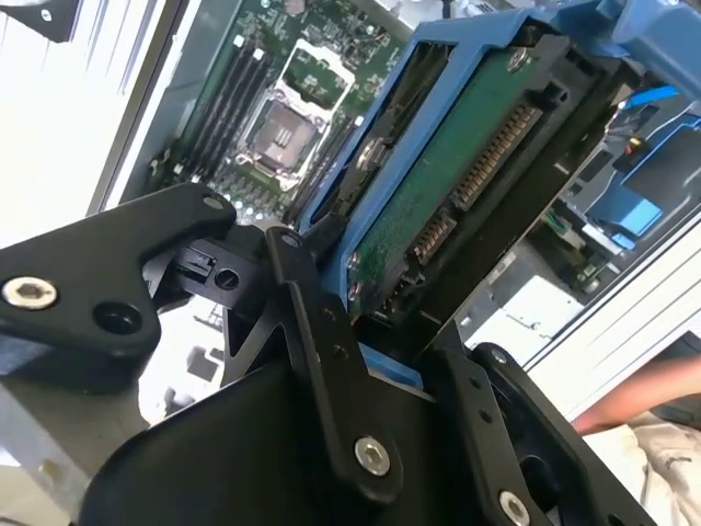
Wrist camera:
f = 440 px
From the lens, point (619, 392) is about 83 centimetres away.
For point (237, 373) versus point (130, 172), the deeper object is point (130, 172).
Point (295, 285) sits 9 centimetres from the camera.
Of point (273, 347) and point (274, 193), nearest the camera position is point (273, 347).
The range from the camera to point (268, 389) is 8 centimetres.
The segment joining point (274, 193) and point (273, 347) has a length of 42 centimetres.
